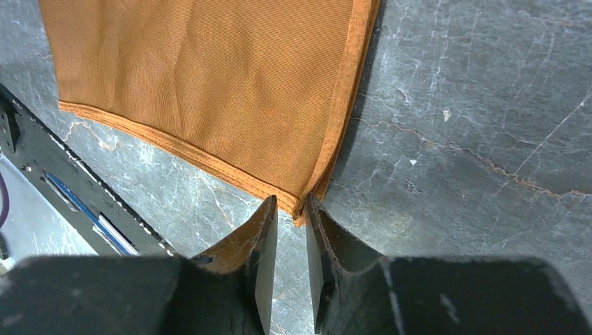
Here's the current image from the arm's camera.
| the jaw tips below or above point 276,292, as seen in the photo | above |
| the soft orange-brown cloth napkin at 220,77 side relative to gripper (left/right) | left |
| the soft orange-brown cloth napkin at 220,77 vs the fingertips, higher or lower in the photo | higher |
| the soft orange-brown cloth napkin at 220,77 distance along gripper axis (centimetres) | 6.7 |
